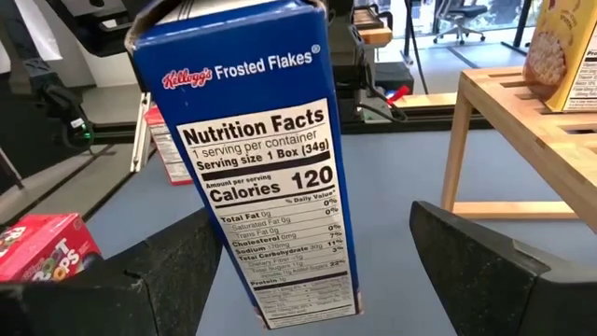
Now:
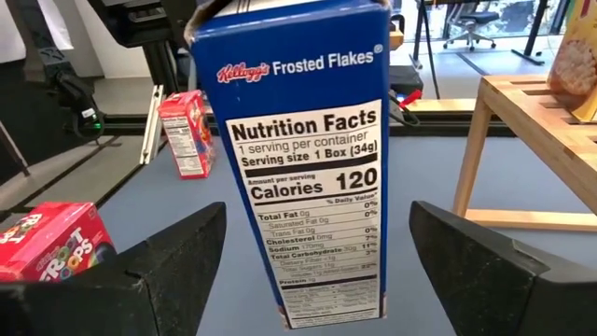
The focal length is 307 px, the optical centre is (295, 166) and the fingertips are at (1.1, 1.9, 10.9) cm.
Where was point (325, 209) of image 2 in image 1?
[285, 208]
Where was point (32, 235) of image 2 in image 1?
[15, 248]
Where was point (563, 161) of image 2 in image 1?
[536, 151]
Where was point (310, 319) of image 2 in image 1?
[287, 319]
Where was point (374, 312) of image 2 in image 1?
[350, 308]
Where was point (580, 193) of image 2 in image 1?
[553, 183]
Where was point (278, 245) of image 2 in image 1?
[244, 246]
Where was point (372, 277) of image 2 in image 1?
[343, 274]
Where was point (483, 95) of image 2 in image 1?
[463, 89]
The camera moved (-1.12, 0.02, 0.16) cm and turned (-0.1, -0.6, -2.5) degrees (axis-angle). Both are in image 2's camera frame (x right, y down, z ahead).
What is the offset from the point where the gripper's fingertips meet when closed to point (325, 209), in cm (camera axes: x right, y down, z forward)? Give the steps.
In image 1: (285, 208)
Lens distortion: small
Corrected for the turn = (285, 208) rotated by (0.1, 0.6, 2.5) degrees = (286, 207)
Shift in x = 286 − 325 = -39 px
Pixels from centre = 286 − 295 = -9 px
Depth = (focal length × move right − pixels from centre × move ahead) ÷ shift = (307 × (-1.12) − (-9) × 0.16) ÷ (-39) = (-343.84 − (-1.44)) ÷ (-39) = -342.4 ÷ (-39) = 8.8 cm
Right of the camera = (x − centre x) × depth ÷ focal length = (325 − 295) × 8.8 ÷ 307 = 0.9 cm
Down from the camera = (y − centre y) × depth ÷ focal length = (209 − 166) × 8.8 ÷ 307 = 1.2 cm
From the fingertips = (right, down, depth) − fingertips = (0.9, 1.2, 8.8) − (1.1, 1.9, 10.9) = (-0.2, -0.7, -2.1) cm
If I closed now, would that point be between the fingertips? maybe
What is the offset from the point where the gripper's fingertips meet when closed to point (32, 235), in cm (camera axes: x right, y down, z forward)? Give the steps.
In image 1: (15, 248)
Lens distortion: small
Corrected for the turn = (15, 248) rotated by (0.1, 0.6, 2.5) degrees = (18, 235)
Shift in x = 18 − 32 = -14 px
Pixels from centre = 18 − 295 = -277 px
Depth = (focal length × move right − pixels from centre × move ahead) ÷ shift = (307 × (-1.12) − (-277) × 0.16) ÷ (-14) = (-343.84 − (-44.32)) ÷ (-14) = -299.52 ÷ (-14) = 21.4 cm
Right of the camera ≈ -18.7 cm
Down from the camera ≈ 4.9 cm
From the fingertips = (right, down, depth) − fingertips = (-18.7, 4.9, 21.4) − (1.1, 1.9, 10.9) = (-19.8, 3.0, 10.5) cm
If I closed now, would that point be between the fingertips? no
